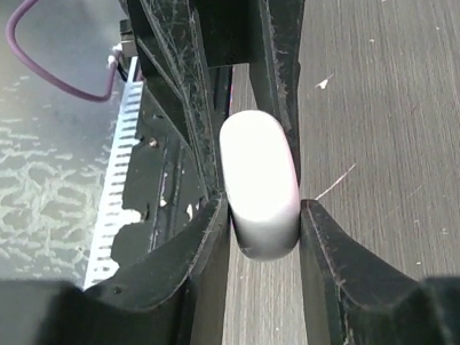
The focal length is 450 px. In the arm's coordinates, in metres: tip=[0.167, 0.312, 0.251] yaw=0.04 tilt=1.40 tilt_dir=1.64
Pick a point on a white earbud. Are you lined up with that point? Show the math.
White earbud: at (261, 183)
Going straight down, the gripper lands at: (265, 207)
Gap right in the picture ≈ 0.004 m
Gap up in the picture ≈ -0.003 m
Picture right, in the arm's axes = (cos(yaw), sin(yaw)) = (cos(0.04), sin(0.04)) = (0.999, 0.040)
Picture up, in the arm's axes = (-sin(yaw), cos(yaw)) = (-0.040, 0.999)
Move = gap right × picture right + gap up × picture up = 0.004 × (0.999, 0.040) + (-0.003) × (-0.040, 0.999) = (0.004, -0.003) m
Target = tip + move = (0.167, 0.312) + (0.004, -0.003) = (0.171, 0.309) m
Length of the move = √(0.004² + (-0.003)²) = 0.005 m
Lined up (within 0.02 m)? 0.005 < 0.02, so yes
